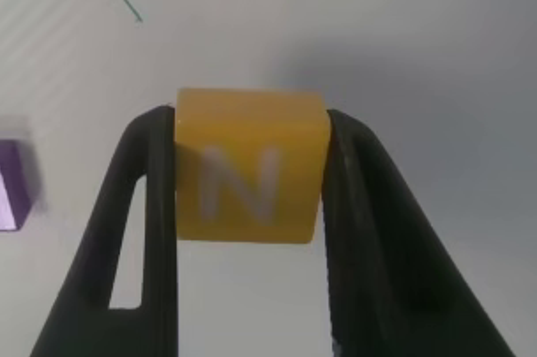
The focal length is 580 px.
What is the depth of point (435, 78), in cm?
18.3
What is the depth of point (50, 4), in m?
0.176
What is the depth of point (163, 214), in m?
0.093
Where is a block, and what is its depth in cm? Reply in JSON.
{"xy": [249, 133], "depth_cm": 11.1}
